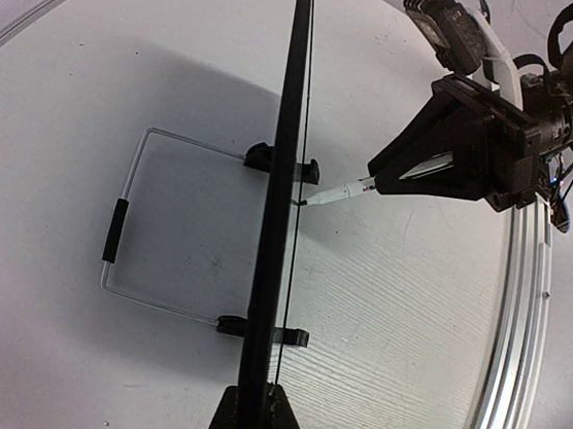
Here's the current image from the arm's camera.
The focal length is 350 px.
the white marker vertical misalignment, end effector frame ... 1 cm up
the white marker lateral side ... right
